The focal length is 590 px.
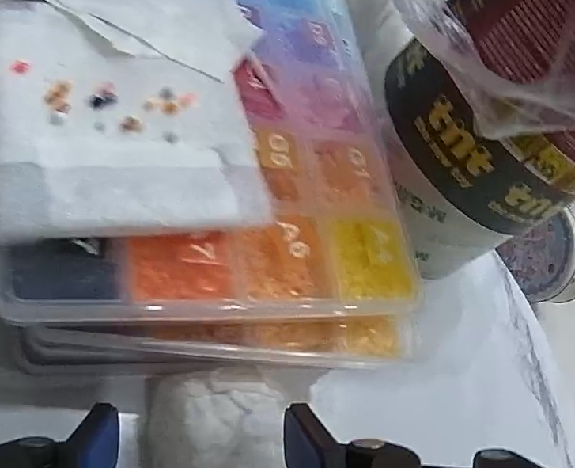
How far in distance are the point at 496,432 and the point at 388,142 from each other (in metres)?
0.144

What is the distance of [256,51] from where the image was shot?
0.662ft

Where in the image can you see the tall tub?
(553, 81)

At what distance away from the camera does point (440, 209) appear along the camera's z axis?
237 millimetres

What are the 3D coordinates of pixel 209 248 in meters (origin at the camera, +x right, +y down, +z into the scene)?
(-0.020, 0.004, 0.155)

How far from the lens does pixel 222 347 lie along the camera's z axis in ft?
0.530

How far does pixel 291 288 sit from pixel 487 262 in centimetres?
18.0

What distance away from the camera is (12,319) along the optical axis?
0.126 m

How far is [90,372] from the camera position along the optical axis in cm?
17.5

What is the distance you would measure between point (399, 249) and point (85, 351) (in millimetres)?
103

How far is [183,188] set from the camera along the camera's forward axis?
5.88 inches

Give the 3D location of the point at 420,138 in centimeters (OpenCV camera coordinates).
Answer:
(5.2, -3.7, 22.4)

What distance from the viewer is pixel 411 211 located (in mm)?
248

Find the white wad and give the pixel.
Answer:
(217, 441)

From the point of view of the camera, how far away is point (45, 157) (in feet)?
0.438

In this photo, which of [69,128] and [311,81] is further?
[311,81]

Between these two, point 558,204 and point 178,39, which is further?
point 558,204

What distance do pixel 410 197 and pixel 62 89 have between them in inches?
5.91

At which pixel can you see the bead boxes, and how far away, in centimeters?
(291, 260), 16.7 centimeters

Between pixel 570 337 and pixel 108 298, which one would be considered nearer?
pixel 108 298
